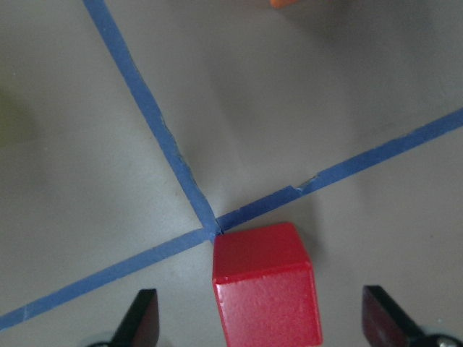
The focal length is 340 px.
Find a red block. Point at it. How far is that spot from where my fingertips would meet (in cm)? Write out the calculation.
Where the fingertips would meet: pixel (257, 294), depth ~ 16.0 cm
Red block: pixel (265, 292), depth ~ 16.0 cm
Ahead = object depth - fingertip depth = 16.0 - 16.0 = 0.0 cm
Right of the fingertips ~ 0.4 cm
Down from the fingertips ~ -0.1 cm
Total distance = sqrt(ahead**2 + right**2 + down**2) = sqrt(0.0**2 + 0.4**2 + (-0.1)**2) = 0.4 cm
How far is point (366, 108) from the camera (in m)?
0.186
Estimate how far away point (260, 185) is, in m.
0.198
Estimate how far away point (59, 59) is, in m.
0.179
